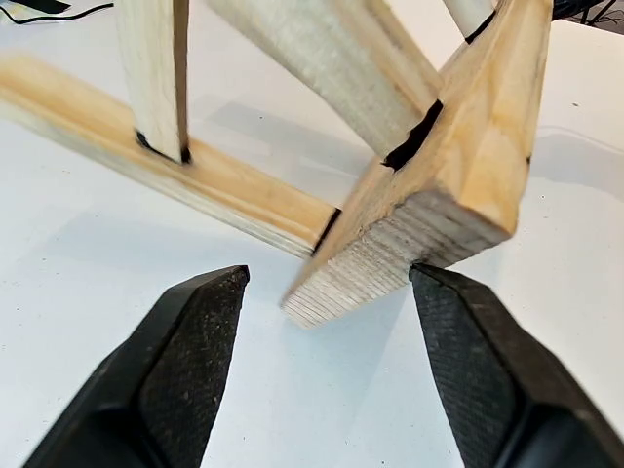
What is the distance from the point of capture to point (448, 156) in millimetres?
71

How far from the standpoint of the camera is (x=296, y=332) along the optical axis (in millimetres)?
182

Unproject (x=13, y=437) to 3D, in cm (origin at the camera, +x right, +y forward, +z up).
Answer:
(-16.4, 15.2, -9.8)

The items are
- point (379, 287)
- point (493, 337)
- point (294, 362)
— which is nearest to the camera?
point (493, 337)

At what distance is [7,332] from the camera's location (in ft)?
0.591

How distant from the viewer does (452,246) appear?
81mm

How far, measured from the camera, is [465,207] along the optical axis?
0.070m

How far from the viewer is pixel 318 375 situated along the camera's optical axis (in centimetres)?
17.2

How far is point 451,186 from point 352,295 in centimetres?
6.8

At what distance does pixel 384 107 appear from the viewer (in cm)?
9.3

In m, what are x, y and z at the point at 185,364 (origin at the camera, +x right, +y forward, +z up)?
(-0.029, 0.063, -0.024)

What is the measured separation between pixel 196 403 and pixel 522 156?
107 mm

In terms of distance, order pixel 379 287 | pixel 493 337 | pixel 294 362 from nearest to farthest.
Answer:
1. pixel 493 337
2. pixel 379 287
3. pixel 294 362

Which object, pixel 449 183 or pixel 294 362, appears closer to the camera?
pixel 449 183

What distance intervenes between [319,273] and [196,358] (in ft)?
0.217

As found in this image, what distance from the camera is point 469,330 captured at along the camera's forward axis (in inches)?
2.53

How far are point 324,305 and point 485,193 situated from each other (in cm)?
9.3

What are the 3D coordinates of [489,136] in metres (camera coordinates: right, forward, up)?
(0.046, 0.080, 0.031)

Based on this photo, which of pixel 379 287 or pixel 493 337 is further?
pixel 379 287

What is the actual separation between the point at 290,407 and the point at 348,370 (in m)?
0.038

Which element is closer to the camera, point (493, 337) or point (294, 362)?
point (493, 337)

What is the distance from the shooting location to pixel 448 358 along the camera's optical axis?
0.074 metres

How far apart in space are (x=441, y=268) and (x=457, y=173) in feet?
0.090
